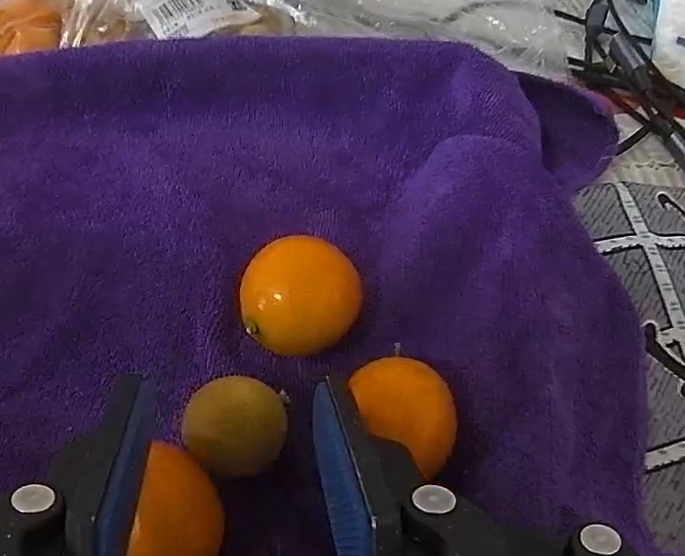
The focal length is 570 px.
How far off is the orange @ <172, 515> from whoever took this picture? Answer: 112 mm
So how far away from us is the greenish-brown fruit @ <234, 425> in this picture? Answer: 127 mm
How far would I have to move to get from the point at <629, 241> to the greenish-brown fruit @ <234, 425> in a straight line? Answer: 153 mm
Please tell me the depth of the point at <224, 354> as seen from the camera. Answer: 161 mm
